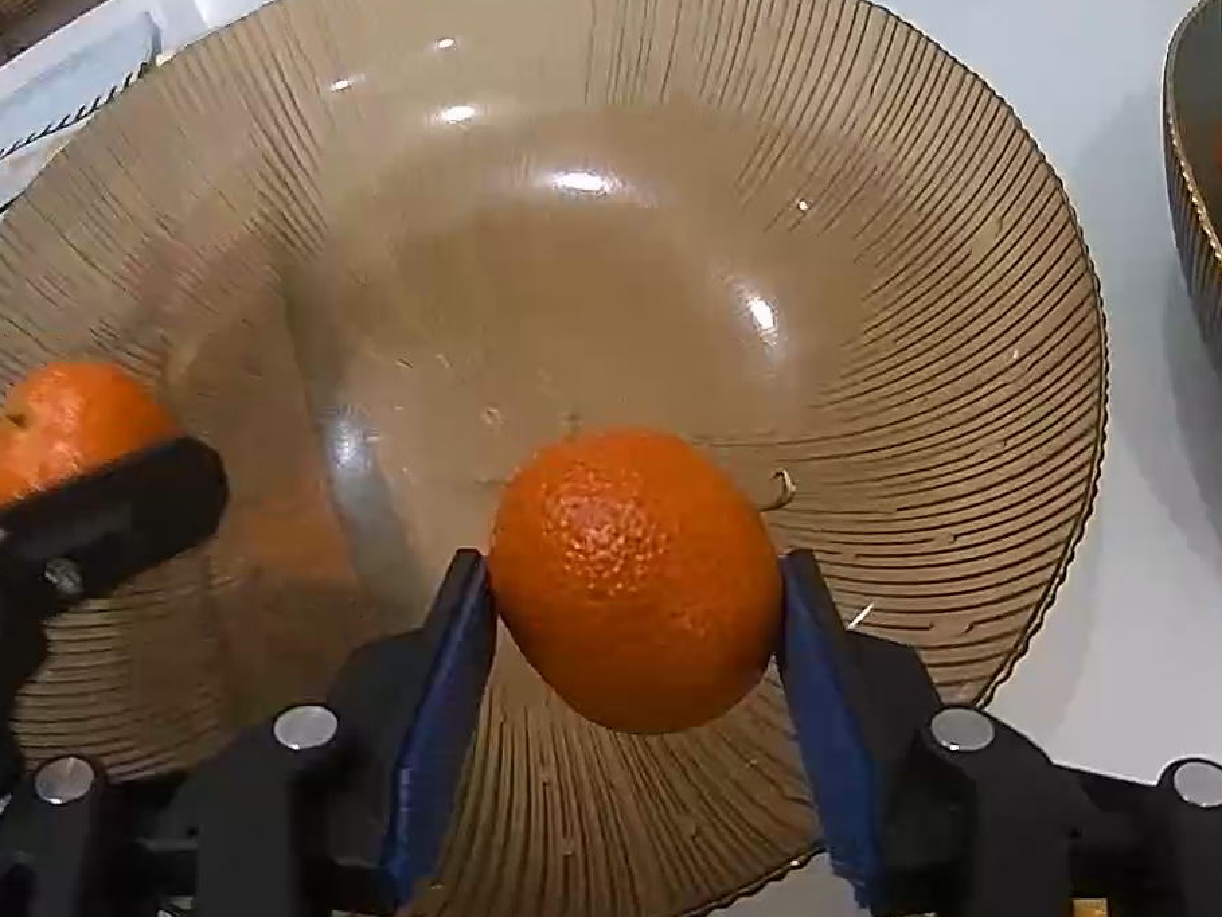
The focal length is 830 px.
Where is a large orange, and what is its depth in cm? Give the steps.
Pixel: (631, 562)
Edge pixels: (531, 460), (741, 697)
Apparent size = sqrt((741 - 531)^2 + (697 - 460)^2) = 317 px
Real size ≈ 4.3 cm
Distance from the camera = focal length * real size / apparent size = 830 * 4.3 / 317 = 11.3 cm
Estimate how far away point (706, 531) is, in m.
0.105
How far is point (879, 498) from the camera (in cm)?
17.3
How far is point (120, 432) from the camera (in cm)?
12.1
